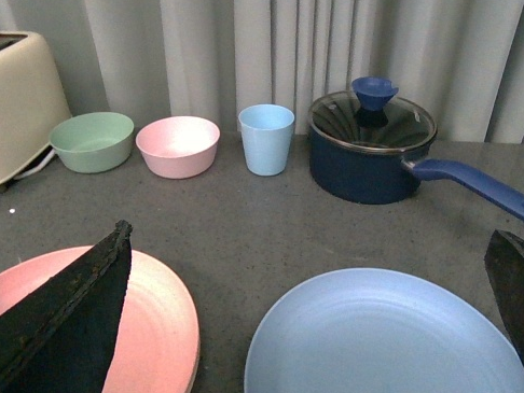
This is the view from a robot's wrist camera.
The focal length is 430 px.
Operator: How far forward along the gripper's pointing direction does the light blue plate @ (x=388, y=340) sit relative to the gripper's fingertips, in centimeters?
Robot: About 16.5 cm, forward only.
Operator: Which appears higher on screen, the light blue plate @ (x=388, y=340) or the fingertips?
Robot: In the picture, the fingertips appear higher than the light blue plate @ (x=388, y=340).
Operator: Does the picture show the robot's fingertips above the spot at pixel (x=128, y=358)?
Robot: Yes.
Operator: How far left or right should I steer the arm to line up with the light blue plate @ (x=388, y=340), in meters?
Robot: From here, 0.097 m to the right.
